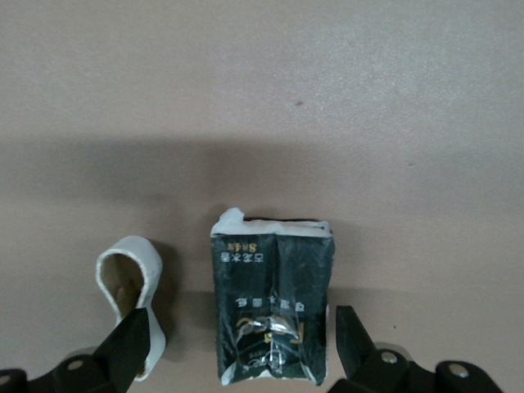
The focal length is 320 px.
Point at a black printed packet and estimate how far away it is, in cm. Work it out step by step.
Pixel: (272, 265)
Edge pixels: (272, 220), (274, 376)
Apparent size = √((274 − 272)² + (376 − 220)²) = 156 px
Physical size ≈ 6.8 cm
Distance from the camera = focal length × physical size / apparent size = 320 × 6.8 / 156 = 13.9 cm
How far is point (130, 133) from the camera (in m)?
0.15
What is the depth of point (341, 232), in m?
0.16
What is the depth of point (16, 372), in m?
0.10
